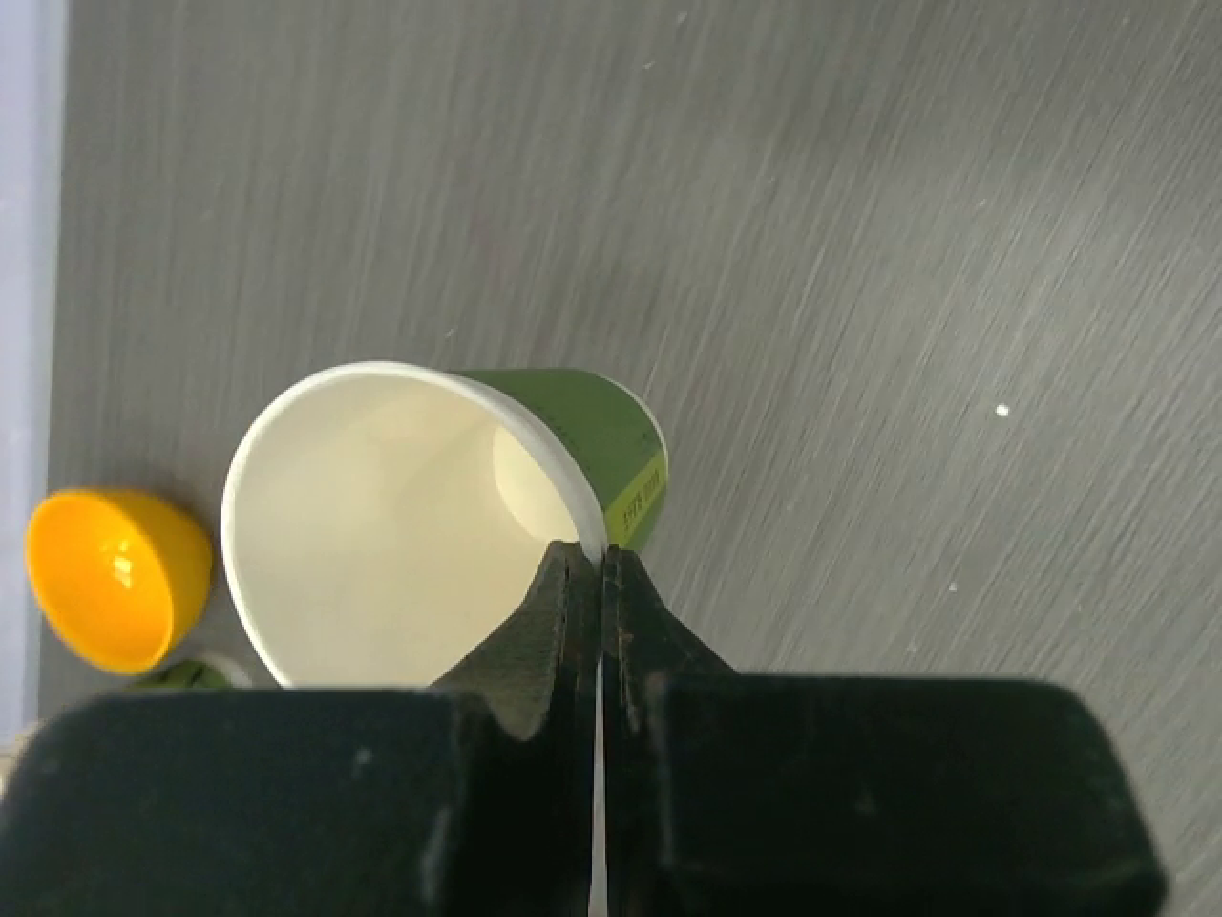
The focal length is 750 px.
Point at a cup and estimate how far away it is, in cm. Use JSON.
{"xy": [117, 558], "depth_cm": 46.0}
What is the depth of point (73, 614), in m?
0.45
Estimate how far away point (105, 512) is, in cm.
43.6
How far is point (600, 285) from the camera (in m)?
0.34
